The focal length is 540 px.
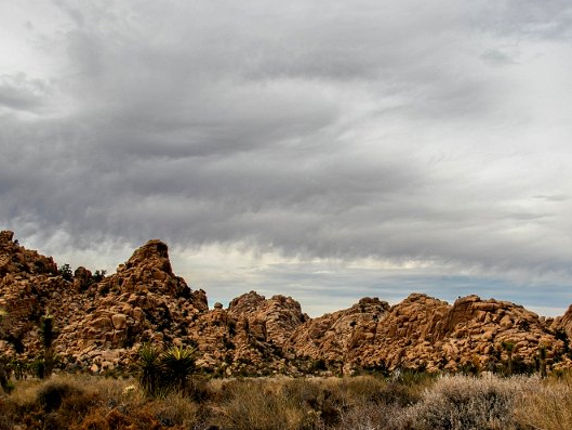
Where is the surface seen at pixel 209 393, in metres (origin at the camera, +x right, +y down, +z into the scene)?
(-2.69, 6.46, 19.38)

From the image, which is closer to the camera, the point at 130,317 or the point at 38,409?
the point at 38,409

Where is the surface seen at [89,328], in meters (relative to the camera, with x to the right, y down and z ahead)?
(-22.27, 13.34, 64.51)

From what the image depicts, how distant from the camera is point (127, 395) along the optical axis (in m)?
18.3

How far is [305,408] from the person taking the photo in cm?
1355

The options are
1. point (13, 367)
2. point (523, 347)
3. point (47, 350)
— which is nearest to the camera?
point (47, 350)

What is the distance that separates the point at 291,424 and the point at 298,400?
528cm

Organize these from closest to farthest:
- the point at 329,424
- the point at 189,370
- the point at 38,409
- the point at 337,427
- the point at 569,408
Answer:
1. the point at 569,408
2. the point at 337,427
3. the point at 329,424
4. the point at 38,409
5. the point at 189,370

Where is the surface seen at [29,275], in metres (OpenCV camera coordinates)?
(-36.31, 9.13, 82.44)

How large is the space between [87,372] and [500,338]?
48027mm

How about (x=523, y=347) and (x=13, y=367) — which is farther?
(x=523, y=347)

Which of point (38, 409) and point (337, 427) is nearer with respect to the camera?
point (337, 427)

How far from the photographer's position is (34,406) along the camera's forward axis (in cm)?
1730

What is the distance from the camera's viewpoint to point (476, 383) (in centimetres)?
1102

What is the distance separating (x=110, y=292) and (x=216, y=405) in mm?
63963

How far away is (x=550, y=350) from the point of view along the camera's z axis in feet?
187

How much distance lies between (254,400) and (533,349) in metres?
55.7

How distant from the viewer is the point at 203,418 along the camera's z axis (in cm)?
1209

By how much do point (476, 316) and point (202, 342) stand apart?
3866cm

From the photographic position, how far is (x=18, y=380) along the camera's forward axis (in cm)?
3386

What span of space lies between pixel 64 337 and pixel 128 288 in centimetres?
1103

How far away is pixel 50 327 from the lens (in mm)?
38627

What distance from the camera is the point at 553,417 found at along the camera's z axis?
264 inches
